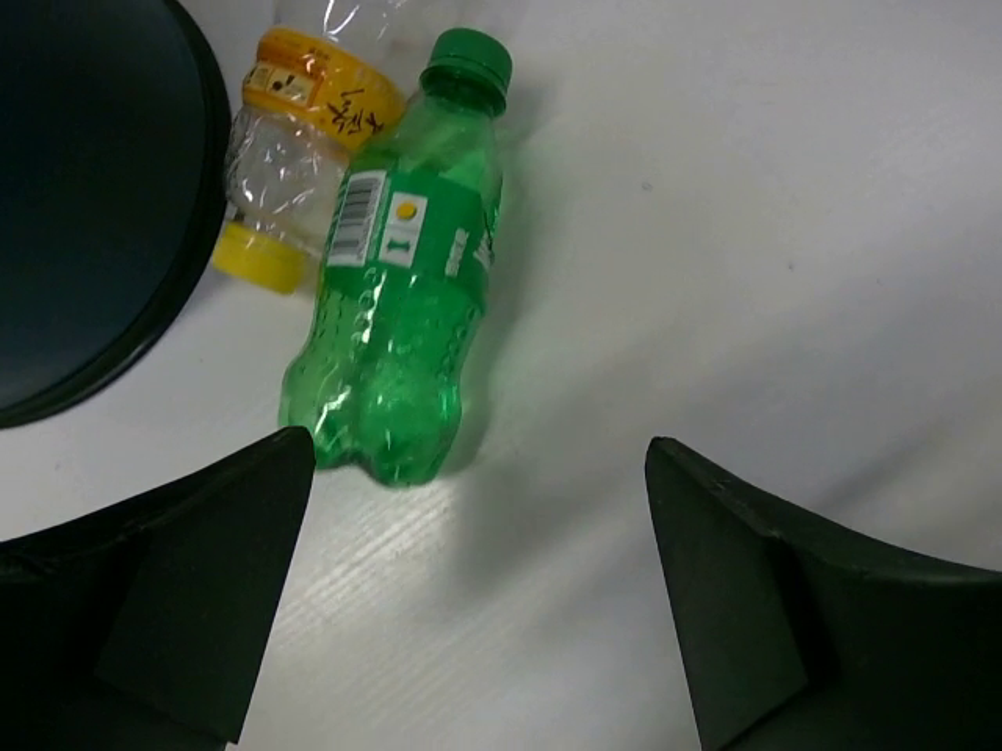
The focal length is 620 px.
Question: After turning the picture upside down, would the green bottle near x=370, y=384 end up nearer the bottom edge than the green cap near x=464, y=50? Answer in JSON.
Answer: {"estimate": "no"}

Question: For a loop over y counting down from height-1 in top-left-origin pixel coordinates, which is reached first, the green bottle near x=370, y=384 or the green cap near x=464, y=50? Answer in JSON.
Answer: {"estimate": "the green bottle"}

